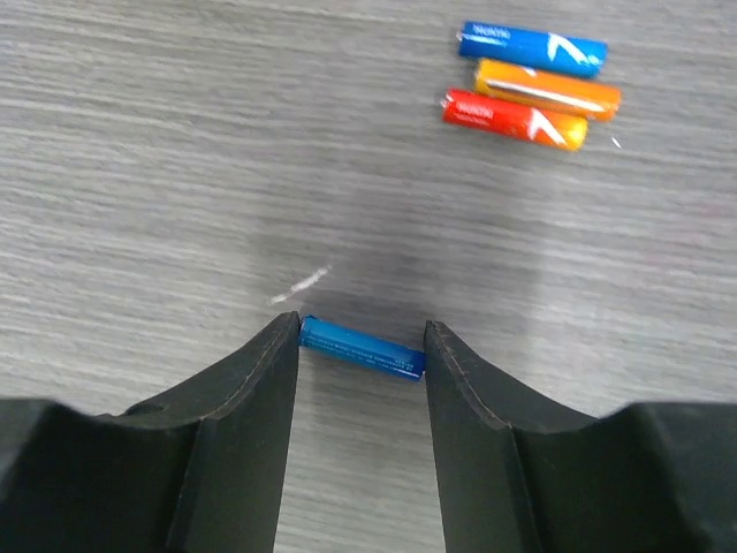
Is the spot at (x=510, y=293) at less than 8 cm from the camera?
No.

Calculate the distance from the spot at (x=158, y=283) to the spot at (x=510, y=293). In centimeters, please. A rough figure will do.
12

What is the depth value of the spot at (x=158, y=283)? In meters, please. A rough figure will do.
0.16

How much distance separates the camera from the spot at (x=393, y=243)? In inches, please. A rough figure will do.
6

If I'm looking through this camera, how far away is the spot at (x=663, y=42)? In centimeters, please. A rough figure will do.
14

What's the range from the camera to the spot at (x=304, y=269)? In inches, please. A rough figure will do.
6

